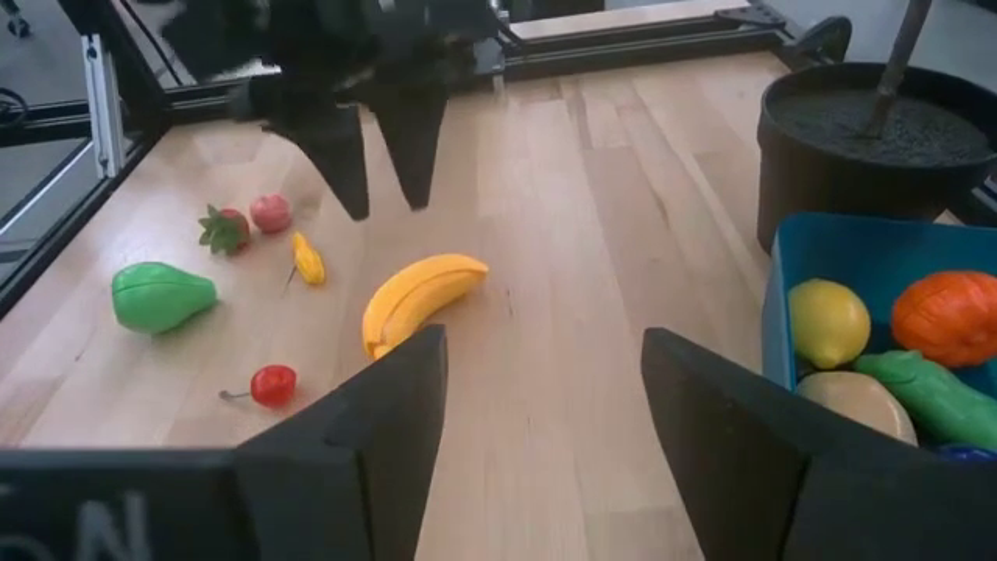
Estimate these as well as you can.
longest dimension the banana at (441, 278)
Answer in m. 0.082 m.
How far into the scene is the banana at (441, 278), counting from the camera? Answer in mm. 327 mm.
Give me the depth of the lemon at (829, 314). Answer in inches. 10.1 in.
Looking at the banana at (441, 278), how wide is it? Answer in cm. 3.4 cm.
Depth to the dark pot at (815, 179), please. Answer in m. 0.272 m.
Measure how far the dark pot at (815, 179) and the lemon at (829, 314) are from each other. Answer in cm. 7.4 cm.
